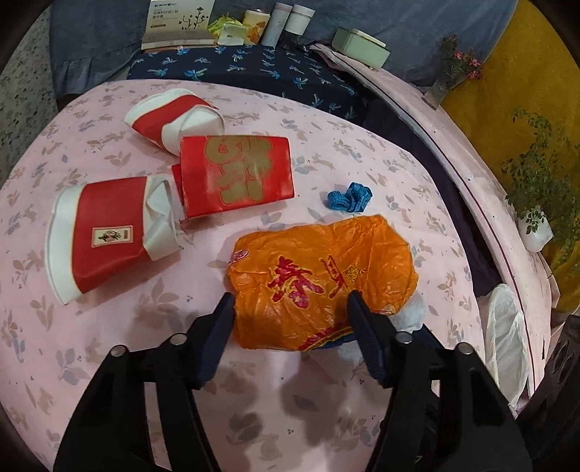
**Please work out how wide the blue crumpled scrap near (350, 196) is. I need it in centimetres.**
3.1 centimetres

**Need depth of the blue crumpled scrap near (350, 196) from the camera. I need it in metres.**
0.211 metres

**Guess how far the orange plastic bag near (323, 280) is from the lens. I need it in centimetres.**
12.6 centimetres

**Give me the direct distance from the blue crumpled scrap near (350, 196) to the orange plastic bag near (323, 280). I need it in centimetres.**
11.3 centimetres

